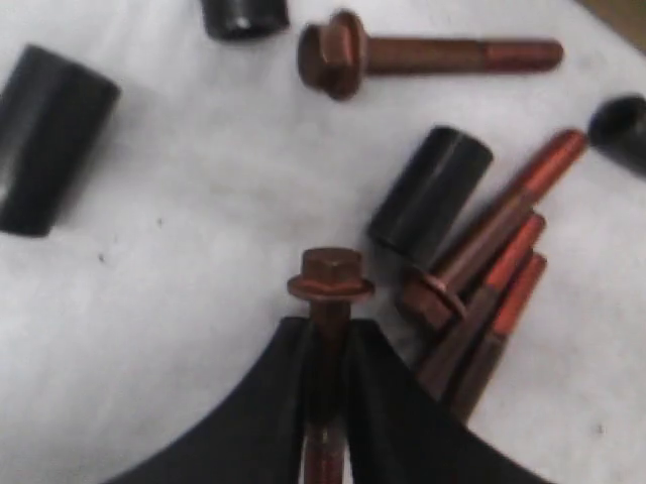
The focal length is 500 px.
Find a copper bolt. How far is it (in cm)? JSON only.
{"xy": [429, 299], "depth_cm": 12.5}
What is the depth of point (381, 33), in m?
0.122
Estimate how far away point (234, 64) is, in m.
0.112
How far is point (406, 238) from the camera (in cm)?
12.0
